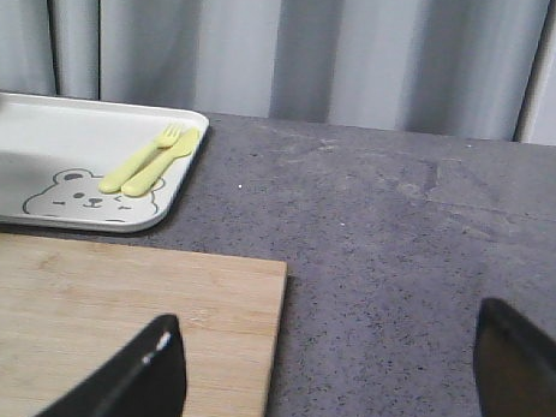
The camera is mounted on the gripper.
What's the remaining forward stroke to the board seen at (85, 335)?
Approximately 21.9 centimeters.

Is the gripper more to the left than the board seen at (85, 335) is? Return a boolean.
false

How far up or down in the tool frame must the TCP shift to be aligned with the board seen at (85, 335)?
Down 14.6 centimeters.

